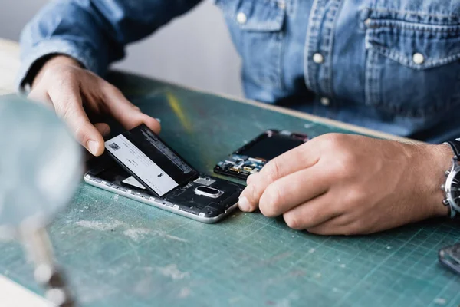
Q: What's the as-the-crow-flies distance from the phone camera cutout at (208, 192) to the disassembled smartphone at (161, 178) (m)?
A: 0.041 metres
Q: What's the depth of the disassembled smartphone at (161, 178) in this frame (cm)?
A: 68.4 centimetres
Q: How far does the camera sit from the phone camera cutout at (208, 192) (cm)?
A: 67.8 centimetres
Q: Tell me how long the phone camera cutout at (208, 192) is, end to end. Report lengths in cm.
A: 2.3 centimetres
